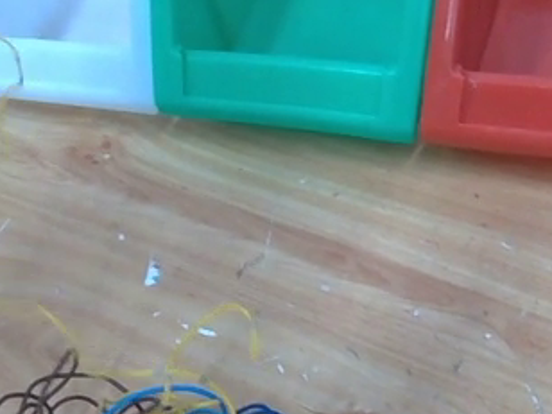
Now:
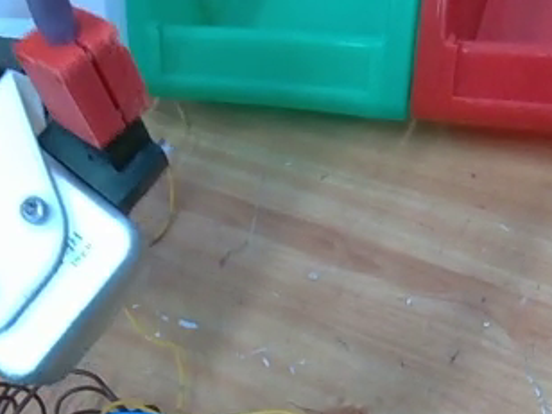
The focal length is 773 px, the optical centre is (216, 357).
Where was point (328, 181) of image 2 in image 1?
[340, 199]
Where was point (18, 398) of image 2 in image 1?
[44, 400]
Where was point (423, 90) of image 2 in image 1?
[431, 116]
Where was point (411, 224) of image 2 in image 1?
[418, 241]
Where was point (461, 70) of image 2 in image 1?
[467, 99]
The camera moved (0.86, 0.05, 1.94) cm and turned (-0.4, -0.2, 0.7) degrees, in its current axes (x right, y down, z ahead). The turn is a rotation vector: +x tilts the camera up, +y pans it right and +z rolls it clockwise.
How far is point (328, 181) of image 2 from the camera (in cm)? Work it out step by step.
Same point in image 1: (340, 199)
Lens distortion: small
Without the rotation = (340, 199) rotated by (0.4, 0.2, -0.7) degrees = (341, 192)
Disparity in x = 341 − 328 = 13 px
Pixels from centre = 341 − 216 = 125 px
Depth = (focal length × move right − pixels from centre × move ahead) / disparity = (773 × 0.86 − 125 × 1.94) / 13 = (664.78 − 242.5) / 13 = 422.28 / 13 = 32.5 cm
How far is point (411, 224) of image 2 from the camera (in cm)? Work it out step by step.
Same point in image 1: (418, 241)
Lens distortion: small
Without the rotation = (418, 241) rotated by (0.4, 0.2, -0.7) degrees = (420, 233)
Disparity in x = 420 − 411 = 9 px, too small to triangulate
Estimated depth ≈ 30.5 cm
